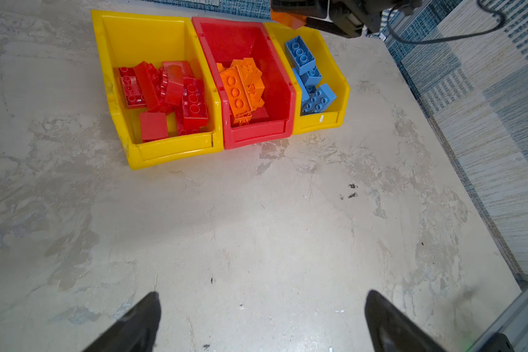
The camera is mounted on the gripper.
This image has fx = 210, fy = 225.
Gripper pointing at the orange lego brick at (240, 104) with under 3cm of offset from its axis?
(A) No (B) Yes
(A) No
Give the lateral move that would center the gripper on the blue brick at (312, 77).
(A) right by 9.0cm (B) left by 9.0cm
(A) right by 9.0cm
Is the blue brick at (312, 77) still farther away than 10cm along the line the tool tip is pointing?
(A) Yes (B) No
(A) Yes
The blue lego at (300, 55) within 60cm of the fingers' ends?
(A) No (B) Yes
(B) Yes
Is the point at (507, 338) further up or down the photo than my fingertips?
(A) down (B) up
(A) down
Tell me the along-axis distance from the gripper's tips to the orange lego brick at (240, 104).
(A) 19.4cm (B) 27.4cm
(B) 27.4cm
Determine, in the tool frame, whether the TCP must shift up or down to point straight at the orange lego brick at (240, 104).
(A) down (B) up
(B) up
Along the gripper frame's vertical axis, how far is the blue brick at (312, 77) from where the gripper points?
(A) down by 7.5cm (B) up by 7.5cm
(B) up by 7.5cm
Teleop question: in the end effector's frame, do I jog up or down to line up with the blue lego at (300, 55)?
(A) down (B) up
(B) up
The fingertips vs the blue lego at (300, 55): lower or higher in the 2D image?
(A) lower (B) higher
(A) lower
